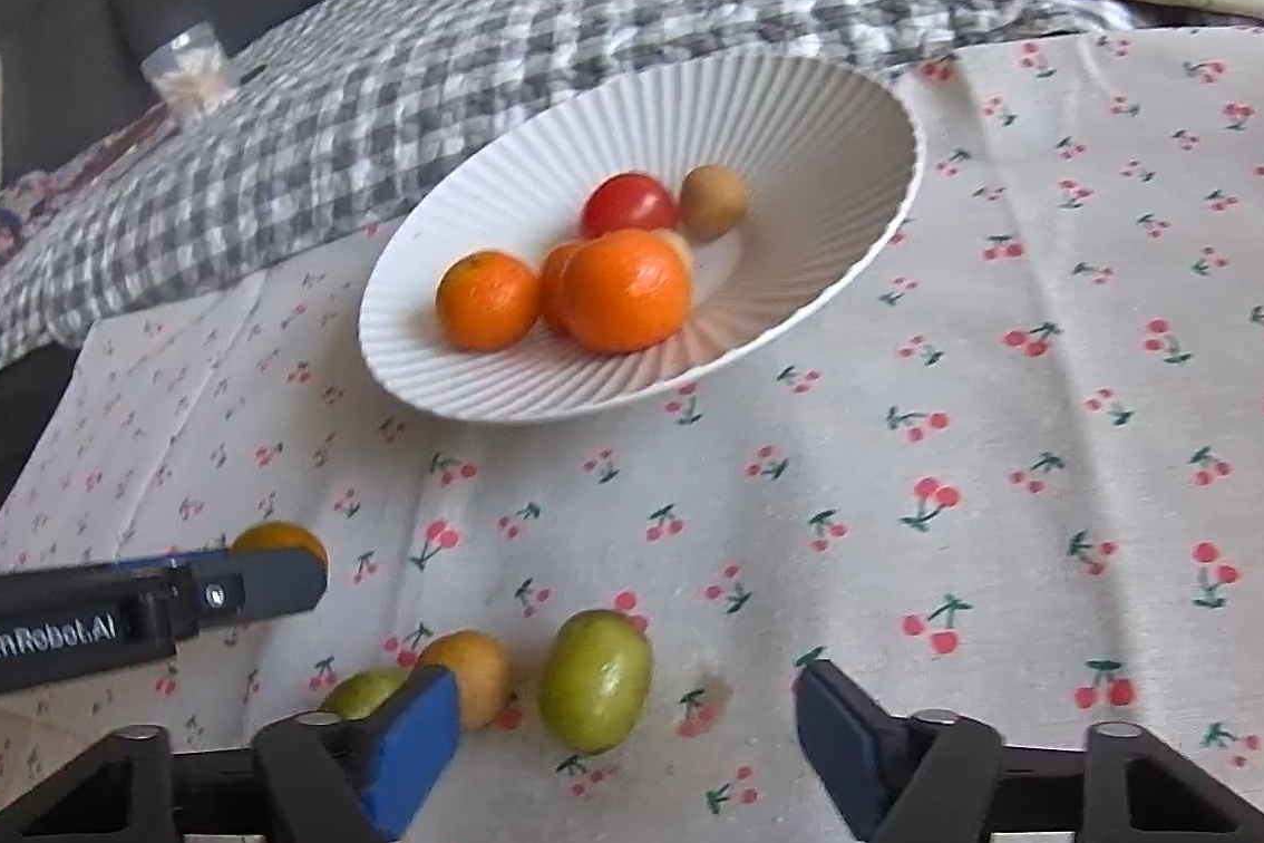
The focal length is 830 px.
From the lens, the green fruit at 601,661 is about 19.4 cm away.
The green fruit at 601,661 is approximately 2.5 cm in width.
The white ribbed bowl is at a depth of 28.5 cm.
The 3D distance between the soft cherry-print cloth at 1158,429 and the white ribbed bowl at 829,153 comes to 15.7 cm.
